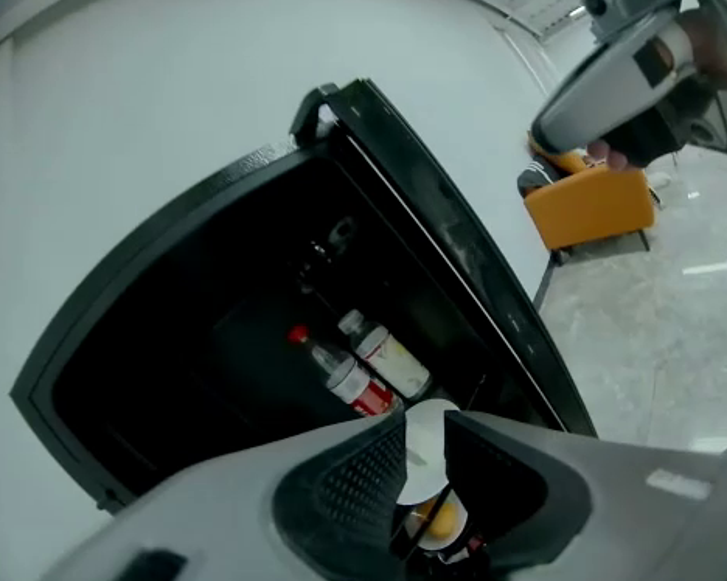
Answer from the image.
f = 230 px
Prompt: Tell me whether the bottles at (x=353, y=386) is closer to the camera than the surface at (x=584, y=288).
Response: Yep

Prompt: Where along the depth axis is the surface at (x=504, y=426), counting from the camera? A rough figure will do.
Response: Close to 7 centimetres.

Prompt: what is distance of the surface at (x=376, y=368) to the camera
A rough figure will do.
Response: Somewhere near 35 centimetres.

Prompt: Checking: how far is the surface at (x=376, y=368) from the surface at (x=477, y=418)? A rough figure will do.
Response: That's roughly 28 centimetres.

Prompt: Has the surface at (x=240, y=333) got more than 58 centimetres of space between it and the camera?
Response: Nope

